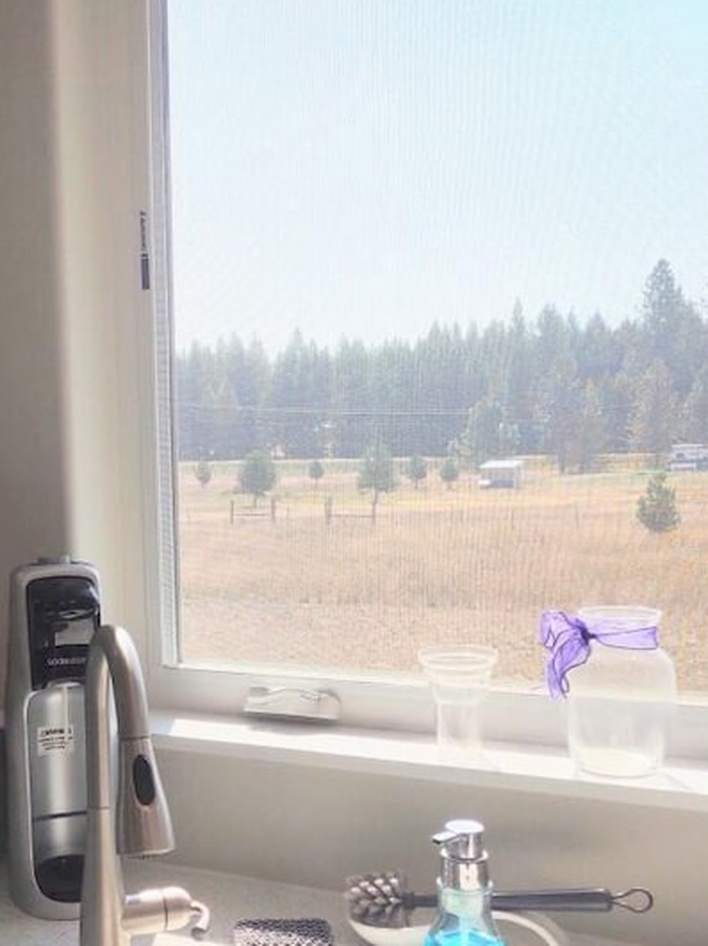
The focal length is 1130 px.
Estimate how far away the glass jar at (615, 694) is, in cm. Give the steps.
Endpoints: (621, 608), (621, 780)
Actual size ≈ 19.2 cm
Size in pixels = 780 - 608 = 172 px
Depth = focal length * actual size / size in pixels = 1130 * 19.2 / 172 = 126.1 cm
